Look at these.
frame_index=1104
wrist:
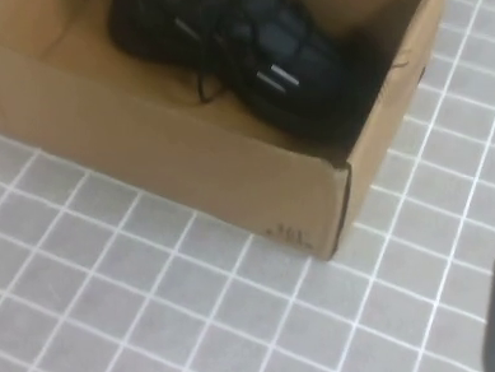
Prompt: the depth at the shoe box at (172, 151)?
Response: 53.3 cm.

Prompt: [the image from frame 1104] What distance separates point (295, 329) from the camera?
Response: 54.7 cm.

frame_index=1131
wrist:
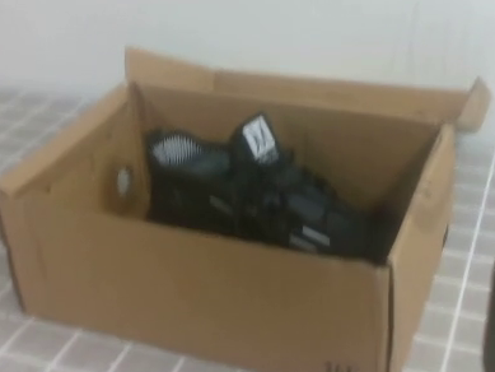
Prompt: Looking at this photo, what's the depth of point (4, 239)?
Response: 62.2 cm.

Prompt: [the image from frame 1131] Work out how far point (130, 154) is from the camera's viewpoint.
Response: 78.4 cm.

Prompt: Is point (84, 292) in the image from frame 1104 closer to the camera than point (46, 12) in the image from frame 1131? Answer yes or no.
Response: Yes.

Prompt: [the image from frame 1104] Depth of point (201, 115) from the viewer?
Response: 65.1 cm.

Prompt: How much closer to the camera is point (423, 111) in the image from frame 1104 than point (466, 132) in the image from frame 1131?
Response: 13.3 cm.

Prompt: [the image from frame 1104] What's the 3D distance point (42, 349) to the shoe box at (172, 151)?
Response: 16.5 cm.

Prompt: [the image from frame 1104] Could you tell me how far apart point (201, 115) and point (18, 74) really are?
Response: 16.5 cm.

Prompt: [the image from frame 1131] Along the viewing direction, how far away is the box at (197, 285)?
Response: 55.5 cm.

